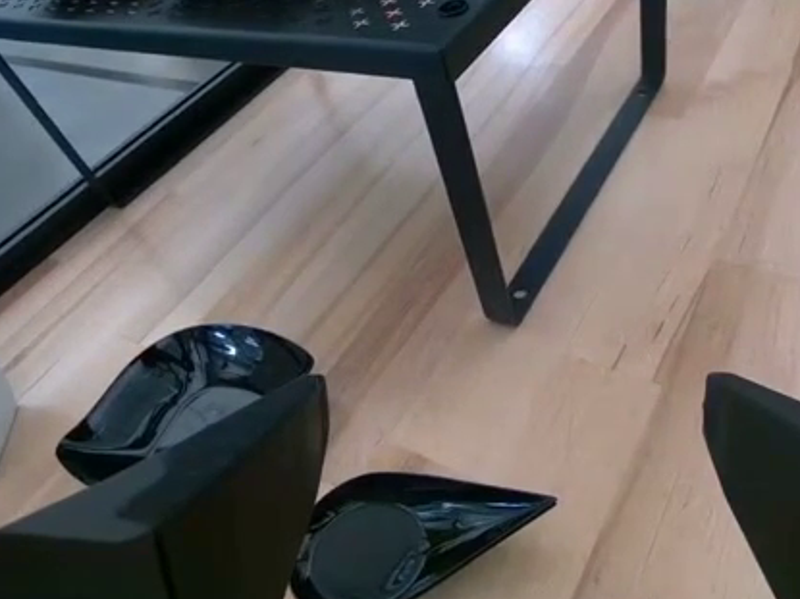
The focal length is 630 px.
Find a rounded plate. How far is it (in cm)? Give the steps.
Pixel: (184, 399)
Edge pixels: (56, 450), (274, 335)
Size in the image = √((274 - 56)² + (450 - 335)²) = 246 px
Physical size ≈ 10.2 cm
Depth = focal length × physical size / size in the image = 630 × 10.2 / 246 = 26.1 cm
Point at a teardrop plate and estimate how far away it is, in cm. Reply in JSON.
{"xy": [403, 544], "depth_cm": 21.9}
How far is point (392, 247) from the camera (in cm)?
34.2
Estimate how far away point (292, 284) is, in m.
0.34
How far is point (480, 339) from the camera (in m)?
0.29
